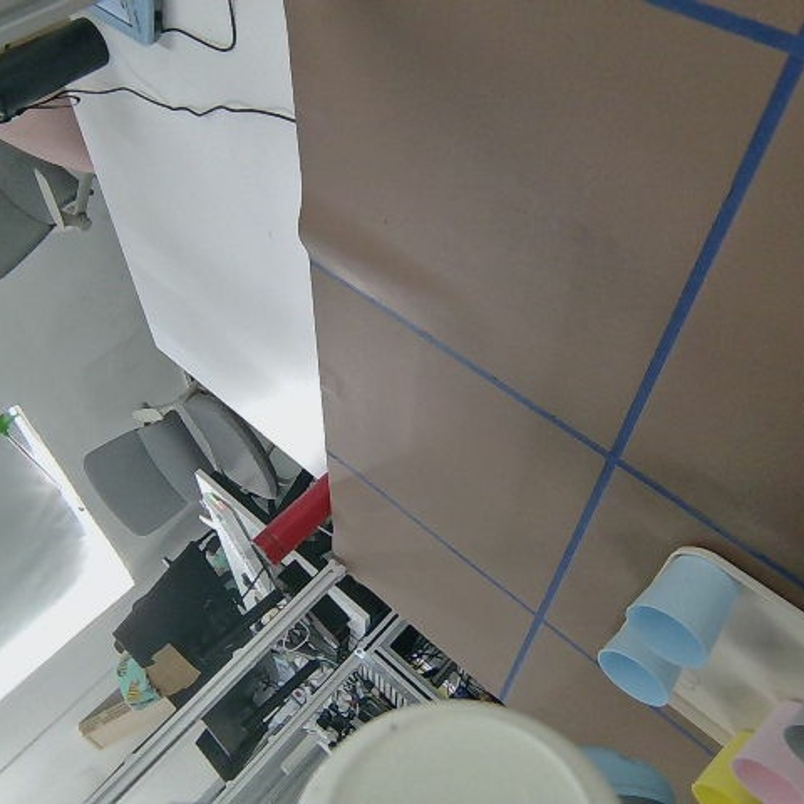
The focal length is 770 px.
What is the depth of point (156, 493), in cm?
318.6
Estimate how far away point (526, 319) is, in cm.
68.4
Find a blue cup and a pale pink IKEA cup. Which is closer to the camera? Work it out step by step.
Blue cup: at (680, 615), depth ~ 66.0 cm
Pale pink IKEA cup: at (769, 771), depth ~ 73.4 cm
Compare the depths: 66.0 < 73.4
Closer: blue cup
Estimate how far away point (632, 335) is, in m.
0.608
